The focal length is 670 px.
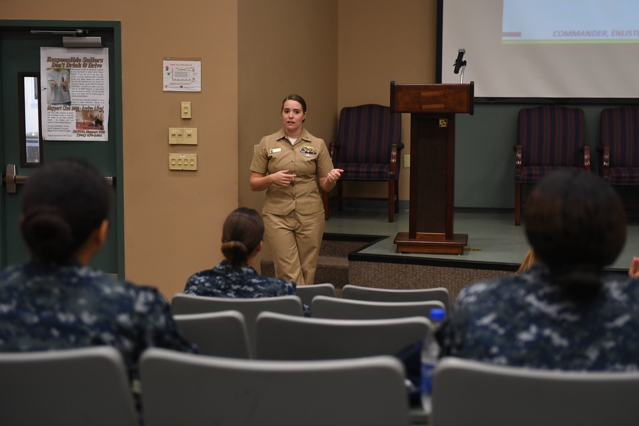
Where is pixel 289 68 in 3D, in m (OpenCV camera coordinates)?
(-0.25, -1.21, 5.54)

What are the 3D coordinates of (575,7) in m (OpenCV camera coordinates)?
(2.41, -1.94, 6.28)

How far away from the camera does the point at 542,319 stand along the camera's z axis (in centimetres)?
128

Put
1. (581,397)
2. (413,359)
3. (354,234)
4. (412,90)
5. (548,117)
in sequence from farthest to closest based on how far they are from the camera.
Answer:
(548,117) → (354,234) → (412,90) → (413,359) → (581,397)

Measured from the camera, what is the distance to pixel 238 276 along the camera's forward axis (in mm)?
2348

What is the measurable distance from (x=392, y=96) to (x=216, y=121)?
1.23 meters

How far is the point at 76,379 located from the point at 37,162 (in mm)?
3907

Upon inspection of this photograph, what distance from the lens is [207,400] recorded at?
1.24 meters

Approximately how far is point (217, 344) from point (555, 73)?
217 inches

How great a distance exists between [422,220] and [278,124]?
1482 mm

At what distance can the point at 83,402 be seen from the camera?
1264mm

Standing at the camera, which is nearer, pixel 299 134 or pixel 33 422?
pixel 33 422

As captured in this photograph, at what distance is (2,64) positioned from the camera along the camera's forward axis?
4.72m

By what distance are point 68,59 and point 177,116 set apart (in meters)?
0.88

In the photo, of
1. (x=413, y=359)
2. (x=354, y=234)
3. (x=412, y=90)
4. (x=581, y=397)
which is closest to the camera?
(x=581, y=397)

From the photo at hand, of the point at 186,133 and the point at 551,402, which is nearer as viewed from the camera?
the point at 551,402

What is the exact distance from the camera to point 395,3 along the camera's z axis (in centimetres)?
677

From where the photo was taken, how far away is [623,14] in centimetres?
618

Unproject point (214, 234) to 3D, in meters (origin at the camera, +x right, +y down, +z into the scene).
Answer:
(-0.73, 0.15, 4.66)

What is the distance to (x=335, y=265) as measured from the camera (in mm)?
5062

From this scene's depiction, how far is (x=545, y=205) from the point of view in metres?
1.30

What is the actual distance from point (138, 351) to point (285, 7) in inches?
175

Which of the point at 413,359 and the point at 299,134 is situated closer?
the point at 413,359
